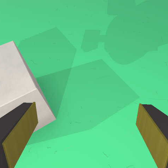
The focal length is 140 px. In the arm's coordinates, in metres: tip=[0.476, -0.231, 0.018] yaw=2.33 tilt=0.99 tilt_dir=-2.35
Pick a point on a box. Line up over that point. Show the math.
Box: at (5, 87)
Going straight down, the gripper lands at: (91, 146)
Offset right in the image ≈ -0.089 m
Offset up in the image ≈ 0.040 m
Image right, in the arm's axes = (cos(yaw), sin(yaw)) = (cos(2.33), sin(2.33)) = (-0.688, 0.725)
Image up, in the arm's axes = (-sin(yaw), cos(yaw)) = (-0.725, -0.688)
Move = offset right × image right + offset up × image up = -0.089 × (-0.688, 0.725) + 0.040 × (-0.725, -0.688) = (0.032, -0.092) m
Target = tip + move = (0.476, -0.231) + (0.032, -0.092) = (0.508, -0.323) m
Length of the move = √(0.032² + (-0.092)²) = 0.097 m
Lined up already (within 0.02 m)? 0.097 ≥ 0.02, so no
